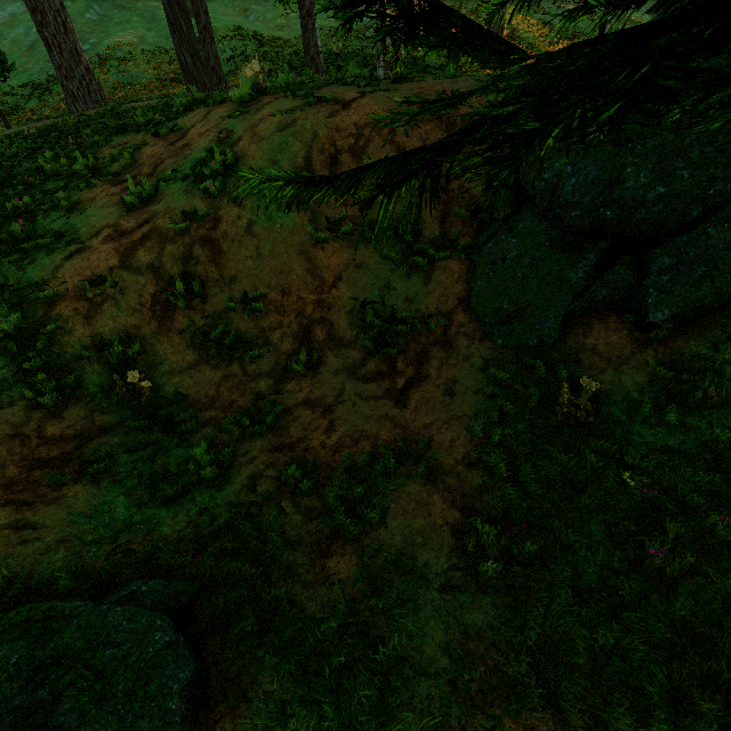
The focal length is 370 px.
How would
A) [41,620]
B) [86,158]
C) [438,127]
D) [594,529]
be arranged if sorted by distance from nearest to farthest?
1. [41,620]
2. [594,529]
3. [438,127]
4. [86,158]

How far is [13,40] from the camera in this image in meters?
28.6

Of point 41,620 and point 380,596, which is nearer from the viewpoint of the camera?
point 41,620

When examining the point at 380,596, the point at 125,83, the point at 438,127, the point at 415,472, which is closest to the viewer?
the point at 380,596

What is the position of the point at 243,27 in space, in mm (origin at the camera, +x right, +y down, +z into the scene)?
(-9340, -25914, 28062)

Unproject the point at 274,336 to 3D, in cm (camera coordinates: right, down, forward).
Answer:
(-166, -53, 668)

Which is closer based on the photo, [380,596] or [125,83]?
[380,596]

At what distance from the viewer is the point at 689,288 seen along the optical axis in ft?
16.5

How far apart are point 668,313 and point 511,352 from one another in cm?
209

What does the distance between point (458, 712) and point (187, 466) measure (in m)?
3.69

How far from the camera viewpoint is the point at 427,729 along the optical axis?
8.22 feet

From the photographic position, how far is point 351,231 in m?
6.75

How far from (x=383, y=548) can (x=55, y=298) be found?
22.3ft

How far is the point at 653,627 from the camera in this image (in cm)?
295

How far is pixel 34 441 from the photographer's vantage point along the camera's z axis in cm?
531

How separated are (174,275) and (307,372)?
2984mm

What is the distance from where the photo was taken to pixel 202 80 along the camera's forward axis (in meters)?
14.4

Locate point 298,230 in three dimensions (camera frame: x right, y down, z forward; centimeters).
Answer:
(-124, -250, 676)

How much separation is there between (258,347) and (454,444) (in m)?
3.83

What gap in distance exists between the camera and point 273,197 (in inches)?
85.5

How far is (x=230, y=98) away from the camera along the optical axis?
9.61 m

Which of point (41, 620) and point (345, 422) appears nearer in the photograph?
point (41, 620)

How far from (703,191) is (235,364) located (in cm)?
729
